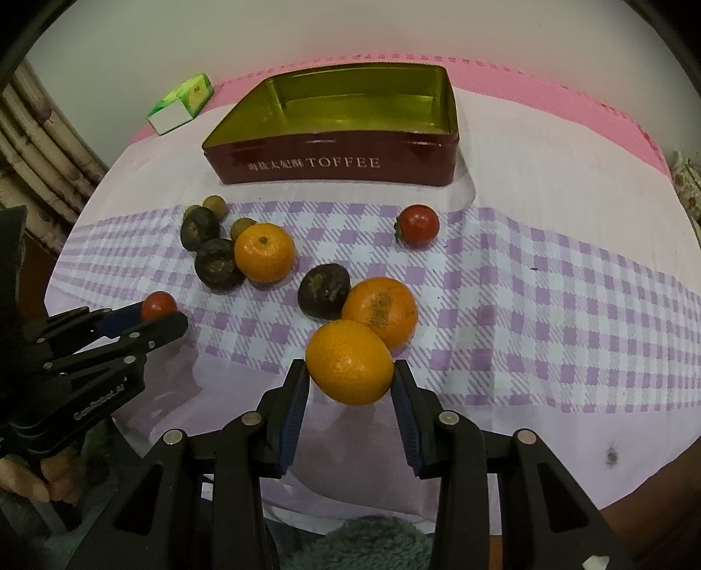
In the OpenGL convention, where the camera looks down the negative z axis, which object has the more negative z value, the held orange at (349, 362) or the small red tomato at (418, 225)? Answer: The small red tomato.
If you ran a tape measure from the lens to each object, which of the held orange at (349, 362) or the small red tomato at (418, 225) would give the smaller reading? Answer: The held orange.
